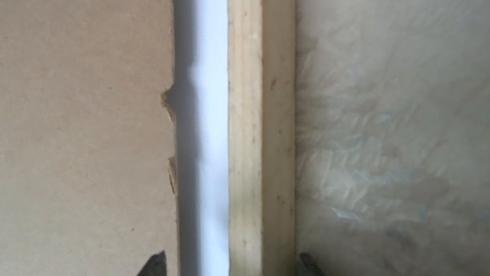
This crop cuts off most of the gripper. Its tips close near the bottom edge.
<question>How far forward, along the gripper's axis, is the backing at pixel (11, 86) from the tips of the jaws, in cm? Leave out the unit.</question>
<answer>8.4</answer>
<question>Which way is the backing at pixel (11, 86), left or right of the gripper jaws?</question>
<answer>left</answer>
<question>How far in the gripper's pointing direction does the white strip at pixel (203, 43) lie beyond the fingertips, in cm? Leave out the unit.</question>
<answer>5.1</answer>
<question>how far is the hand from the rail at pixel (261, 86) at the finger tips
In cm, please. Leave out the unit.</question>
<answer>6.1</answer>
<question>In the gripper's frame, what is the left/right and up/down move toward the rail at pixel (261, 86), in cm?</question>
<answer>right 1.0; up 5.8</answer>
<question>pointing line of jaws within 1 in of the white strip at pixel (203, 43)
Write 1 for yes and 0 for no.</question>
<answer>0</answer>
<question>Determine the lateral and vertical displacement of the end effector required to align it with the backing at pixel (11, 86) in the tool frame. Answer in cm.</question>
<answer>left 12.0; up 3.2</answer>
